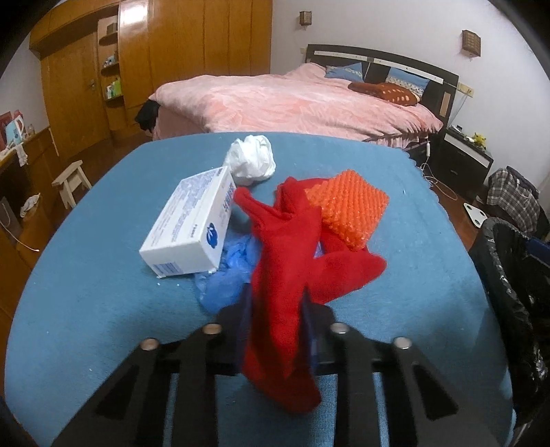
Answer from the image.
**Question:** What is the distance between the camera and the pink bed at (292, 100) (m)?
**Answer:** Looking through the camera, the pink bed at (292, 100) is about 0.565 m away.

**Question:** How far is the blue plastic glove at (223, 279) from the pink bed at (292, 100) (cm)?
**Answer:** Straight-line distance, the blue plastic glove at (223, 279) to the pink bed at (292, 100): 63.3 cm.

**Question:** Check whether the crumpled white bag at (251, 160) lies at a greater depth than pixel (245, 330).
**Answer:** yes

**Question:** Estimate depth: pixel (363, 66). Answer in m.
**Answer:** The distance between the lens and pixel (363, 66) is 1.583 m.

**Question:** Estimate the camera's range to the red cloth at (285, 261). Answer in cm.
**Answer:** The estimated depth of the red cloth at (285, 261) from the camera is 10.4 cm.

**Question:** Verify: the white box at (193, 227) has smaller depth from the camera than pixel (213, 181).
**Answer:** yes

